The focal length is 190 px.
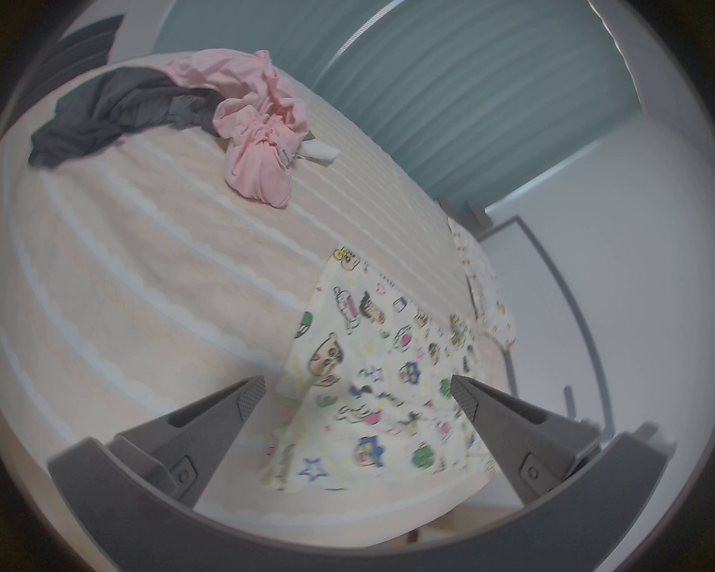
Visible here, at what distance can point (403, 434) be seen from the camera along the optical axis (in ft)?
0.718

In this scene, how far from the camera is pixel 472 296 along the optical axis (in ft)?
2.494

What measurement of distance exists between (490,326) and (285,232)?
0.768m

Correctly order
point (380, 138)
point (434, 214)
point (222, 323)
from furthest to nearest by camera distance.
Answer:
point (380, 138), point (434, 214), point (222, 323)

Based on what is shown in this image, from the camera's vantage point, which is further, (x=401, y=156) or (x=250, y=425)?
(x=401, y=156)

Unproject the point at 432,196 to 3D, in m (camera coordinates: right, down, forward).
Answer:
(0.641, -0.753, 1.461)

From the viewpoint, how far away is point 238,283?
0.621ft

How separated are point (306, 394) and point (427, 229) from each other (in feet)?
2.474

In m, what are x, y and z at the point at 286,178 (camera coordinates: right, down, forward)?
(-0.101, -0.157, 0.249)

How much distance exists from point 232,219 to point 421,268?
17.95 inches

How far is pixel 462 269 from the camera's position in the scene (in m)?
0.846

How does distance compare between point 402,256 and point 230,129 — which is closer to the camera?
point 230,129

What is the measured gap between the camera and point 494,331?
27.32 inches

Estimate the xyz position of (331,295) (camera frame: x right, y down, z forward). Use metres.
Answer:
(-0.032, 0.012, 0.252)

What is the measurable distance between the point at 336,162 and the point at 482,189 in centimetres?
147.1

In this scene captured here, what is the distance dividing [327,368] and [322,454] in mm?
88

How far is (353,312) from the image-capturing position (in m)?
0.256

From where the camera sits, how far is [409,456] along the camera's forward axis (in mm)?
206

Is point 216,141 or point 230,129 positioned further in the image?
point 216,141

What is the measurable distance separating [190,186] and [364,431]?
37.3 centimetres

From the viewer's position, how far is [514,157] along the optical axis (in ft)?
3.392

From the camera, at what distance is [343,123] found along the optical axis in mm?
755

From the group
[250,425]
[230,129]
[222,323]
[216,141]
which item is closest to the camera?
[250,425]
